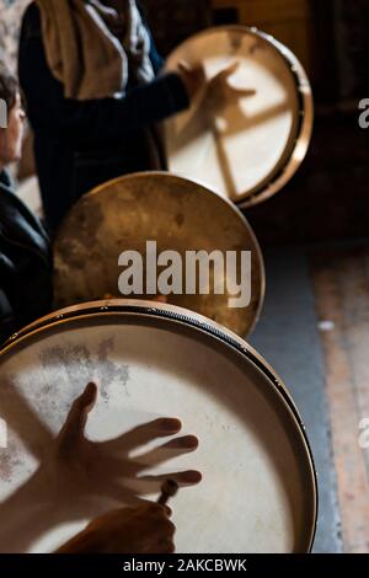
depth of the small frame drum at pixel 170,231 - 2.6 m
measured depth of the spot at pixel 358,480 - 3.4 m
the spot at pixel 196,463 observed depth - 2.1 m
more distant: the spot at pixel 170,249 or the spot at pixel 236,158 - the spot at pixel 236,158
line length the spot at pixel 170,249 to the spot at pixel 236,158 - 0.7 m
the small frame drum at pixel 170,231 distance from the spot at pixel 358,480 - 1.1 m
